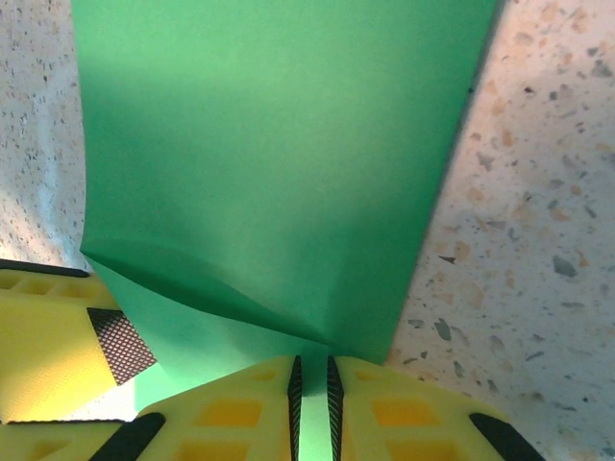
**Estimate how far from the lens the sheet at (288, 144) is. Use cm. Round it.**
Approx. 9 cm

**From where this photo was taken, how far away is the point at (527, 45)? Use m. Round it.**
Approx. 0.06 m

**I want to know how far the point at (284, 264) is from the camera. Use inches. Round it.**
Approx. 4 in

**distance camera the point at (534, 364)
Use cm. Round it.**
Approx. 7 cm

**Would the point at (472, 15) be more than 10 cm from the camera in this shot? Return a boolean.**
False

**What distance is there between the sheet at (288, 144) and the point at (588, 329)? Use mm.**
Approx. 71 mm

